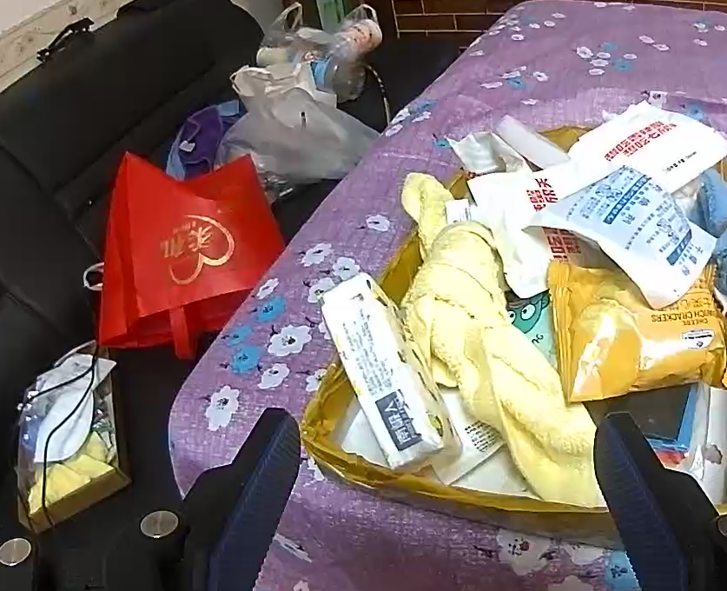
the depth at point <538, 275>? Around 0.227 m
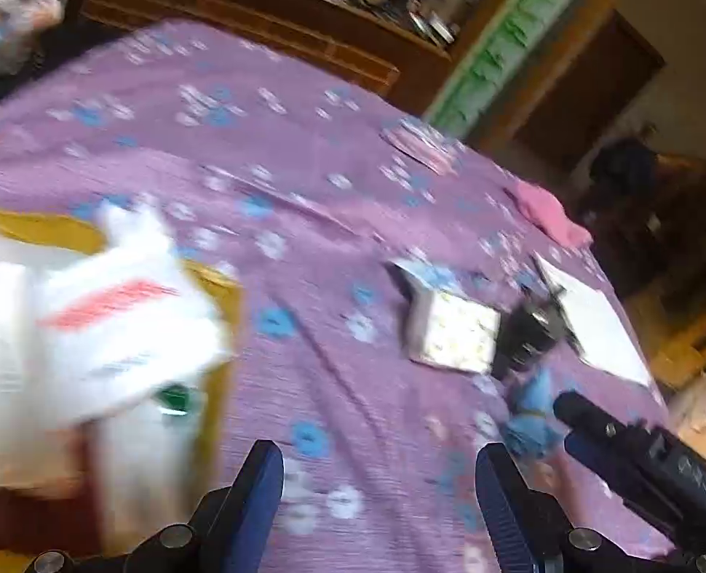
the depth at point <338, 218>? Around 0.381 m
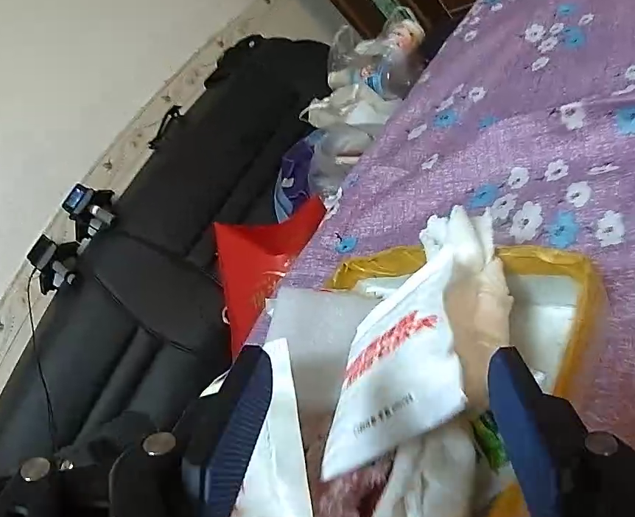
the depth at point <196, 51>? Around 1.389 m
